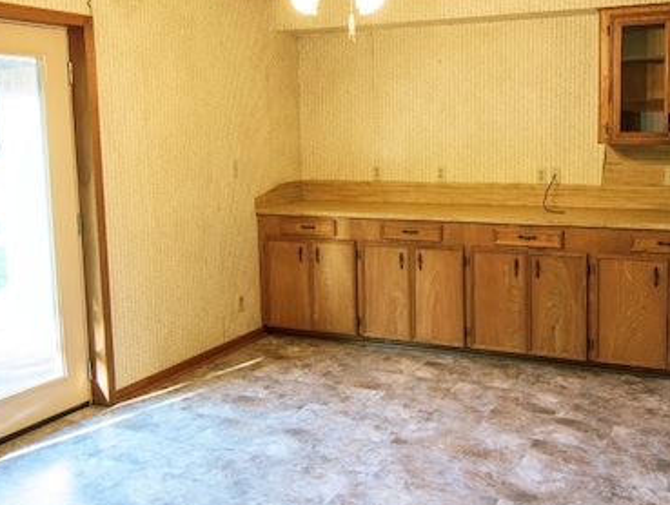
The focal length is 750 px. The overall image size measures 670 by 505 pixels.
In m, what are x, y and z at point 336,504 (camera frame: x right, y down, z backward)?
(0.00, 1.00, -3.14)

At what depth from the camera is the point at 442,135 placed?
5507 millimetres

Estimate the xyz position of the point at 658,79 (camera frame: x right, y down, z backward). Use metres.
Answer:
(1.94, -1.06, -4.66)

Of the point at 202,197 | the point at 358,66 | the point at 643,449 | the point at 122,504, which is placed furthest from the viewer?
the point at 358,66

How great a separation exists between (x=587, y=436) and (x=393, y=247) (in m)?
1.76

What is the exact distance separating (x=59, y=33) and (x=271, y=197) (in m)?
2.17

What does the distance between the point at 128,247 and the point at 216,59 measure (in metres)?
1.47

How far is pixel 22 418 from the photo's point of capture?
3.76 meters

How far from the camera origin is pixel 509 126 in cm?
531

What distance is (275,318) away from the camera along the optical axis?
552 centimetres

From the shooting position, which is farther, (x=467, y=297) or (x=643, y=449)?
(x=467, y=297)

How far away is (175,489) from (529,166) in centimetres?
331

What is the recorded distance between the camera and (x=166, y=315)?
454 cm

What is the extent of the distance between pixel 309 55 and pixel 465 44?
1211mm

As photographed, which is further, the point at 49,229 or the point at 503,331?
the point at 503,331

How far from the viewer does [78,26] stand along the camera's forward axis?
12.3 feet

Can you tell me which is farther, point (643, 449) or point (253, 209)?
point (253, 209)

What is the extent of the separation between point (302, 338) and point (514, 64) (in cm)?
243

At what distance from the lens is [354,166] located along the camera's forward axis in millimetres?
5825

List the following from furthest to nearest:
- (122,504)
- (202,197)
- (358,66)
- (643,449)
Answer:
(358,66)
(202,197)
(643,449)
(122,504)

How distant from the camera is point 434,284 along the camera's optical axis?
16.4ft

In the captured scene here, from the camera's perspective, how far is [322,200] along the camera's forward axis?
5.85 m

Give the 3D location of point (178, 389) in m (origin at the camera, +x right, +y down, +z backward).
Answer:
(-0.92, 0.80, -4.42)
